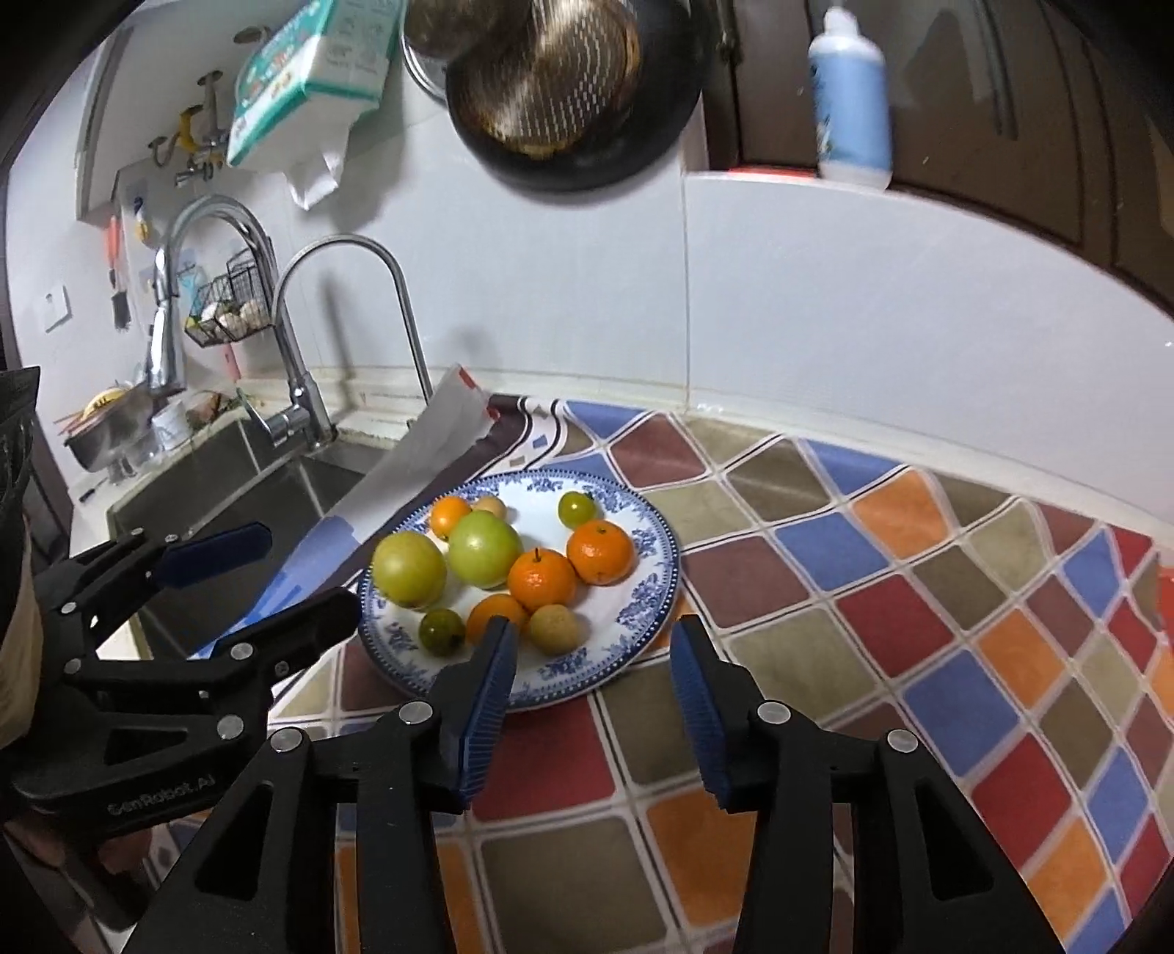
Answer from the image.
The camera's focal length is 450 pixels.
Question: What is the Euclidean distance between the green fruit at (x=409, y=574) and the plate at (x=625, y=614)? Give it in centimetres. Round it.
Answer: 13

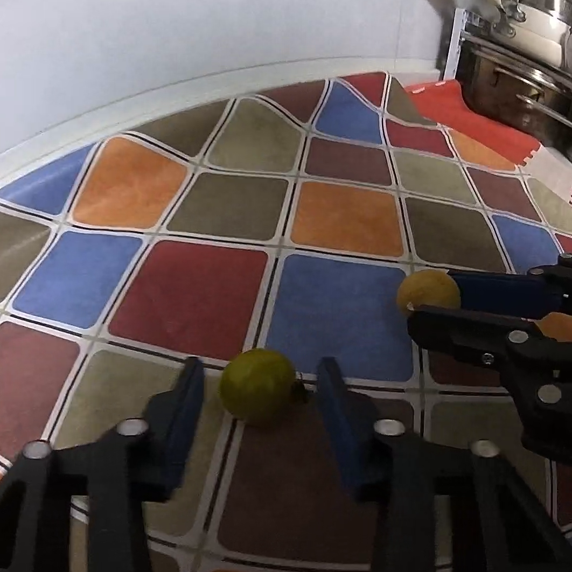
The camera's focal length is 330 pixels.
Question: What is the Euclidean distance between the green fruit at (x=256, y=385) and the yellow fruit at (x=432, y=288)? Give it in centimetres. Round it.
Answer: 8

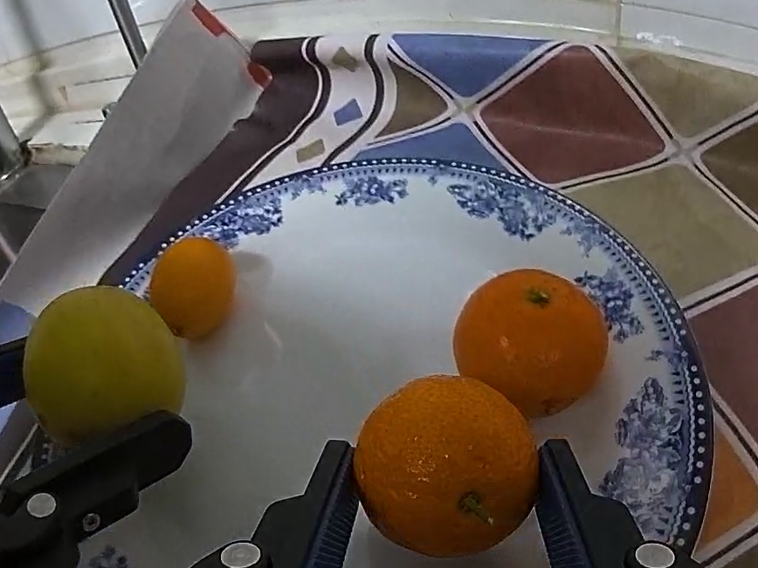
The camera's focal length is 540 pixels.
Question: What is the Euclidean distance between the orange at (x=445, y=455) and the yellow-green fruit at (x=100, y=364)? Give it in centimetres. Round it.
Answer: 9

